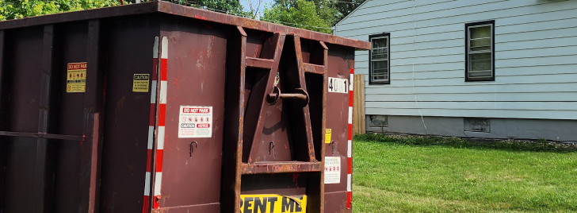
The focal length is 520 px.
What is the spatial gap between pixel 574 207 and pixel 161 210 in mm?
5339

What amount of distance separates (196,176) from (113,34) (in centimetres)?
129

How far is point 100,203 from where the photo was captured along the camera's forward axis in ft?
13.4

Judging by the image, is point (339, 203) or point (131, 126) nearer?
point (131, 126)

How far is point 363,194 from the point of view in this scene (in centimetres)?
764

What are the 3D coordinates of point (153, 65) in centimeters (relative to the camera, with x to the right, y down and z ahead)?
(-97, -29, 373)

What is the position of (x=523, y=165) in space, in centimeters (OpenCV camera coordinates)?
(441, 111, 973)

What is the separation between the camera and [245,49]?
405 centimetres

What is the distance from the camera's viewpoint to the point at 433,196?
293 inches

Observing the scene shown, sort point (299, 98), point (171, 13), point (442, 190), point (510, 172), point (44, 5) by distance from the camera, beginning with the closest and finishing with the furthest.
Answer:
point (171, 13) < point (299, 98) < point (442, 190) < point (510, 172) < point (44, 5)

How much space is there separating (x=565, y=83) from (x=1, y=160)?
1157 cm

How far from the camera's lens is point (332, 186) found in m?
4.92

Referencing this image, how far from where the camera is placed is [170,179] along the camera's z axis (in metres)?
3.82

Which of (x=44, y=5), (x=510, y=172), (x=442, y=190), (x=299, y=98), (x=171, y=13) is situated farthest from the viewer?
(x=44, y=5)

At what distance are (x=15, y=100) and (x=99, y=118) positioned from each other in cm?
140

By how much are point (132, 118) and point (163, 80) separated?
41 cm

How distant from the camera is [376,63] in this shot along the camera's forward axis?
1592cm

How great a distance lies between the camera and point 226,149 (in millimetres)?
4129

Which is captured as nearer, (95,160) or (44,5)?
(95,160)

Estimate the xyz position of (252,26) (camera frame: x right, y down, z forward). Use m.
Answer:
(-0.29, -0.64, 4.15)

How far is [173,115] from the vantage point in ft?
12.5

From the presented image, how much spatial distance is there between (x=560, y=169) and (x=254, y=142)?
721 centimetres

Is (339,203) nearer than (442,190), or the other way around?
(339,203)
